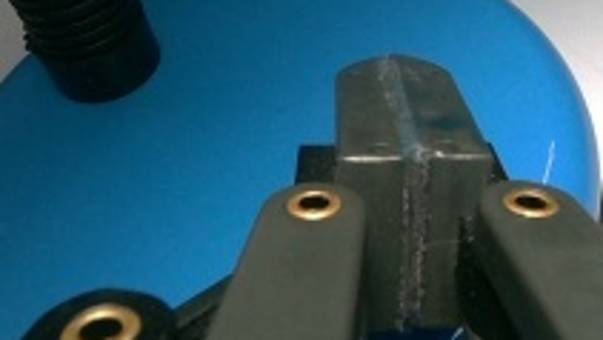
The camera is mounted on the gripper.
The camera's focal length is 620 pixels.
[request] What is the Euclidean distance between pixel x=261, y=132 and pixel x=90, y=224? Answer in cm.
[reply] I get 3.7 centimetres.
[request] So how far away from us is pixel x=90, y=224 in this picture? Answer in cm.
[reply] It's roughly 12.2 centimetres from the lens.
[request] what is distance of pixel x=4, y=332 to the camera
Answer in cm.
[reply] Estimated at 11.3 centimetres.
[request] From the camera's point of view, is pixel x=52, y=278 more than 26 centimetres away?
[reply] no
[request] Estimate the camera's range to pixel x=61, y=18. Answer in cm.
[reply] It's roughly 12.5 centimetres from the lens.
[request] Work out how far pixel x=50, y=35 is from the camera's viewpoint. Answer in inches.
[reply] Maybe 5.0 inches.
